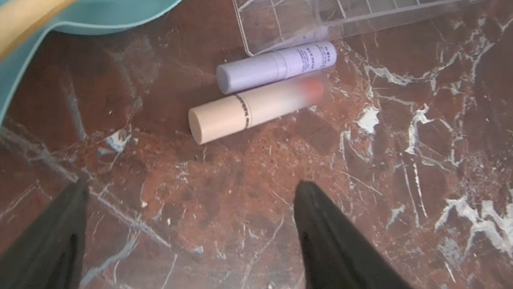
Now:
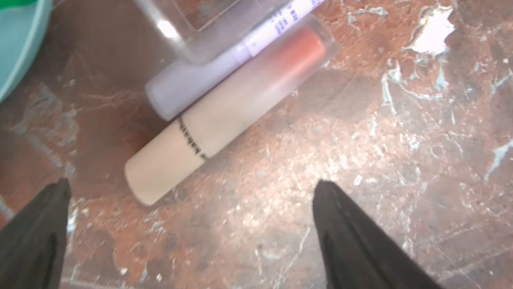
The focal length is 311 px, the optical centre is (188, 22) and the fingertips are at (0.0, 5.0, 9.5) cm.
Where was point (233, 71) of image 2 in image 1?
[274, 79]
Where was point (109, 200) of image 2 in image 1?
[156, 139]
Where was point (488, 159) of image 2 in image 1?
[389, 215]
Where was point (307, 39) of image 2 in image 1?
[317, 82]
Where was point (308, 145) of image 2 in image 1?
[294, 158]
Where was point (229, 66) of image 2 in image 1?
[273, 76]
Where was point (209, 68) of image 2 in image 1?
[262, 71]
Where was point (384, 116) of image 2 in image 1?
[338, 158]
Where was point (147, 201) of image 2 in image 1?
[202, 139]
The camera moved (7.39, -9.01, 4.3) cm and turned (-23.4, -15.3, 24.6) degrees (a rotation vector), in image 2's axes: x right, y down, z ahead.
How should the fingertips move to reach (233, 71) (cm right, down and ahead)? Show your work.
Same point in image 1: (274, 79)
Lens distortion: small
Corrected for the turn = (274, 79) rotated by (23.4, 15.3, -24.6) degrees = (367, -116)
Parallax in y = -116 - 71 = -187 px
Pixels from centre = -116 - 22 = -138 px
Depth = (focal length * move down - pixels from centre * move ahead) / parallax = (311 * (-9.01) - (-138) * 4.3) / (-187) = (-2802.11 - (-593.4)) / (-187) = -2208.71 / (-187) = 11.8 cm
Right of the camera: about 1.7 cm
Down from the camera: about 1.7 cm
Offset = (right, down, depth) - fingertips = (1.7, 1.7, 11.8) - (0.0, 5.0, 9.5) = (1.7, -3.3, 2.3) cm
Between the fingers? no
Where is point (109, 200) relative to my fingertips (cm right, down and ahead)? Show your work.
Same point in image 1: (156, 139)
Lens distortion: small
Corrected for the turn = (156, 139) rotated by (23.4, 15.3, -24.6) degrees = (261, -4)
Parallax in y = -4 - 200 = -204 px
Pixels from centre = -4 - 22 = -26 px
Depth = (focal length * move down - pixels from centre * move ahead) / parallax = (311 * (-9.01) - (-26) * 4.3) / (-204) = (-2802.11 - (-111.8)) / (-204) = -2690.31 / (-204) = 13.2 cm
Right of the camera: about -3.4 cm
Down from the camera: about 7.1 cm
Offset = (right, down, depth) - fingertips = (-3.4, 7.1, 13.2) - (0.0, 5.0, 9.5) = (-3.4, 2.1, 3.7) cm
Between the fingers? no
